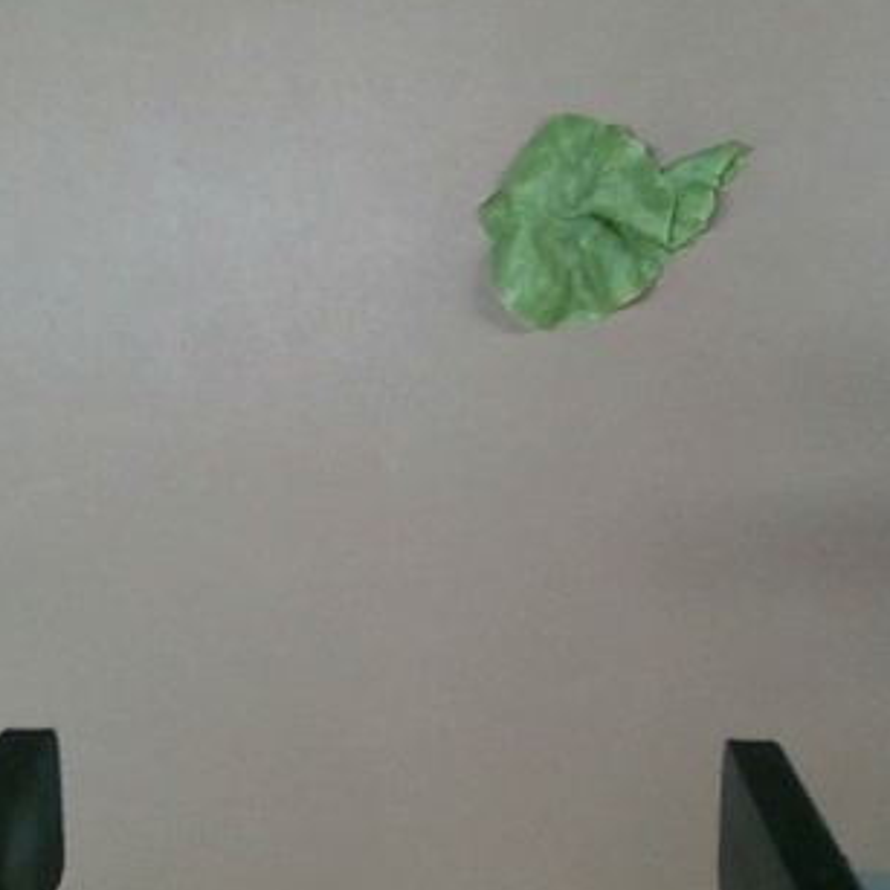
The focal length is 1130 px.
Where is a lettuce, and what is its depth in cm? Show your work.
Pixel: (598, 221)
Endpoints: (523, 151), (669, 261)
Size in pixels = √((669 − 523)² + (261 − 151)²) = 183 px
True size ≈ 9.4 cm
Depth = focal length × true size / size in pixels = 1130 × 9.4 / 183 = 58.0 cm
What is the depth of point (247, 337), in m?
0.61
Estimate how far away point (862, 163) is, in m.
0.58
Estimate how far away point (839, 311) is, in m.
0.58
